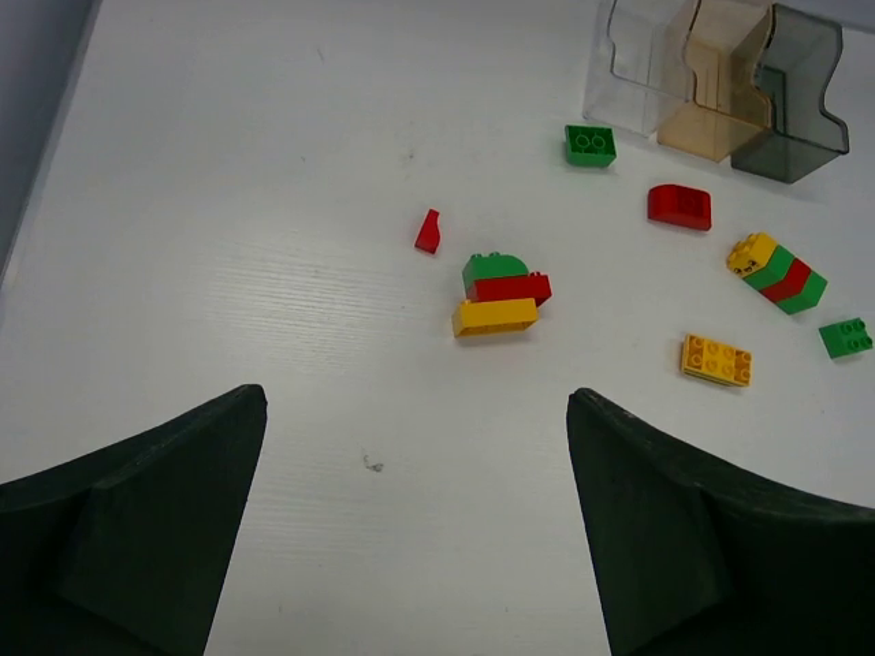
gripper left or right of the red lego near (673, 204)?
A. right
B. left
B
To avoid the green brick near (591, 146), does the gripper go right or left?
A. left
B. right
A
